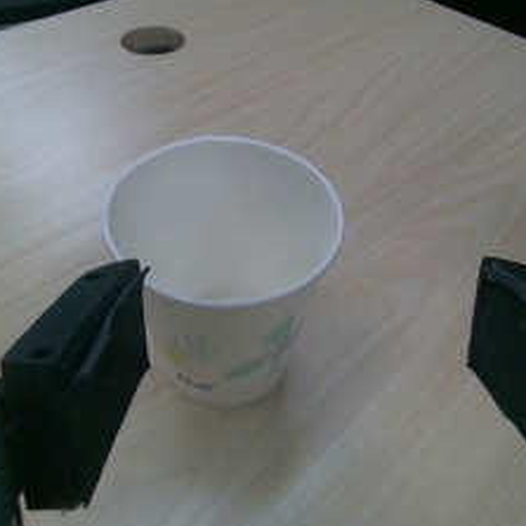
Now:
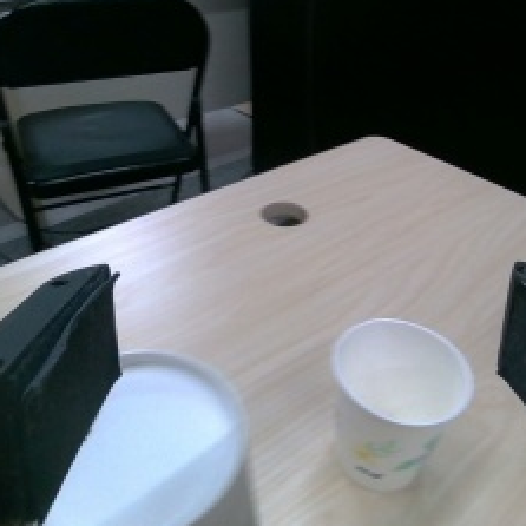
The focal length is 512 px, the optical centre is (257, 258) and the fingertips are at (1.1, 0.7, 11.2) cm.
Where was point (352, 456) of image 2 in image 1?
[167, 360]
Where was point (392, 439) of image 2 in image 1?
[204, 332]
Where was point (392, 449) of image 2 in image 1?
[208, 348]
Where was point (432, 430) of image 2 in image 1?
[276, 309]
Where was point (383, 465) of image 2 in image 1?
[208, 372]
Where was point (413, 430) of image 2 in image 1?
[240, 312]
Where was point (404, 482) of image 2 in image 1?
[260, 390]
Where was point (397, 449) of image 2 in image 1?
[215, 347]
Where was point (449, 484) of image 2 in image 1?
[328, 388]
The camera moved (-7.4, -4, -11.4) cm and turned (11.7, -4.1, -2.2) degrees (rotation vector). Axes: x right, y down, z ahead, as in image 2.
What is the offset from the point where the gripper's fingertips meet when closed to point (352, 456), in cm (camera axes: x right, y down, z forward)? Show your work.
Match in image 1: (167, 360)
Lens distortion: small
Without the rotation = (167, 360) rotated by (-11.7, 4.1, 2.2) degrees = (194, 470)
Shift in x = 194 − 352 = -158 px
Pixels from centre = 194 − 257 = -63 px
Depth = (focal length × move right − pixels from centre × move ahead) / shift = (512 × (-7.4) − (-63) × (-11.4)) / (-158) = (-3788.8 − 718.2) / (-158) = -4507 / (-158) = 28.5 cm
Right of the camera = (x − centre x) × depth / focal length = (352 − 257) × 28.5 / 512 = 5.3 cm
Down from the camera = (y − centre y) × depth / focal length = (456 − 258) × 28.5 / 512 = 11.0 cm
From the fingertips = (right, down, depth) − fingertips = (5.3, 11.0, 28.5) − (1.1, 0.7, 11.2) = (4.2, 10.3, 17.3) cm
Between the fingers? no
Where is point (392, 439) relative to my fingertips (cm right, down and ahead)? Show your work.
Match in image 1: (204, 332)
Lens distortion: small
Without the rotation = (204, 332) rotated by (-11.7, 4.1, 2.2) degrees = (234, 441)
Shift in x = 234 − 392 = -158 px
Pixels from centre = 234 − 257 = -23 px
Depth = (focal length × move right − pixels from centre × move ahead) / shift = (512 × (-7.4) − (-23) × (-11.4)) / (-158) = (-3788.8 − 262.2) / (-158) = -4051 / (-158) = 25.6 cm
Right of the camera = (x − centre x) × depth / focal length = (392 − 257) × 25.6 / 512 = 6.8 cm
Down from the camera = (y − centre y) × depth / focal length = (439 − 258) × 25.6 / 512 = 9.1 cm
From the fingertips = (right, down, depth) − fingertips = (6.8, 9.1, 25.6) − (1.1, 0.7, 11.2) = (5.7, 8.4, 14.4) cm
Between the fingers? no
